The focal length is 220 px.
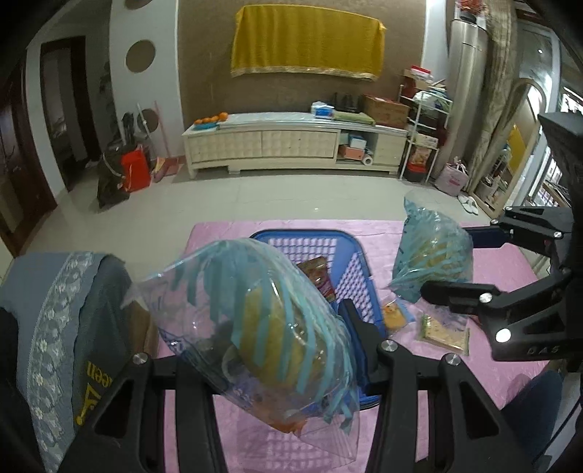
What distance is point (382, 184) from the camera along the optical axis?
61.76 inches

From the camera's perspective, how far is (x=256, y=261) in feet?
0.238

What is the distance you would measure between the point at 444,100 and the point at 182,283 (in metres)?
1.934

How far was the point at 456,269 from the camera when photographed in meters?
0.118

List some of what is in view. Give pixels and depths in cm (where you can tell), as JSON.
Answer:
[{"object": "blue mesh basket", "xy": [350, 269]}, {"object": "red snack packet", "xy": [317, 277], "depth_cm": 37.2}, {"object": "grey-blue cover", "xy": [55, 309]}]

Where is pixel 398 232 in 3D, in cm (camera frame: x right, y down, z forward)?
(27.0, -3.1, 53.9)

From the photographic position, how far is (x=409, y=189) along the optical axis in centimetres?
156.6

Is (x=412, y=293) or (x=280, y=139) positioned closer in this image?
(x=412, y=293)

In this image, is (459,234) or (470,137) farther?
(470,137)

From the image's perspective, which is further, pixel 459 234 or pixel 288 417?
pixel 459 234

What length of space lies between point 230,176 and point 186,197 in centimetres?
36.7

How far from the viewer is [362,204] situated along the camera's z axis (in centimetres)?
136.4

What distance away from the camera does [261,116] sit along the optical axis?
139.4 cm

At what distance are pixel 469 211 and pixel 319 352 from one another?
2017 mm

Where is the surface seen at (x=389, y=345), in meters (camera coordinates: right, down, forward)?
(0.037, 0.039, 0.075)

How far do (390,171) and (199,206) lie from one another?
1475 millimetres

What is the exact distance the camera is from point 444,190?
1.582 m

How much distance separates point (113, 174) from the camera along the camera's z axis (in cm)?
114.5
